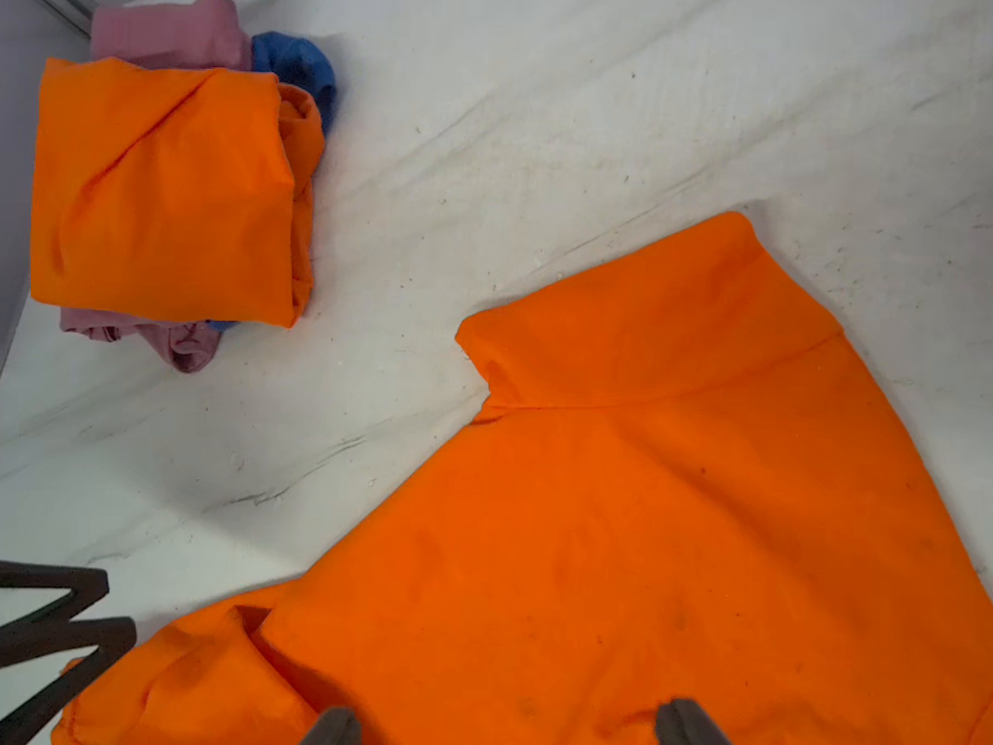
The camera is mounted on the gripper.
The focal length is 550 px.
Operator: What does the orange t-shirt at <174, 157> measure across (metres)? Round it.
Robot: I'd estimate 0.20 metres.
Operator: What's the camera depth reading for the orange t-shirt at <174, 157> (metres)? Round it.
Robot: 0.37 metres, roughly.
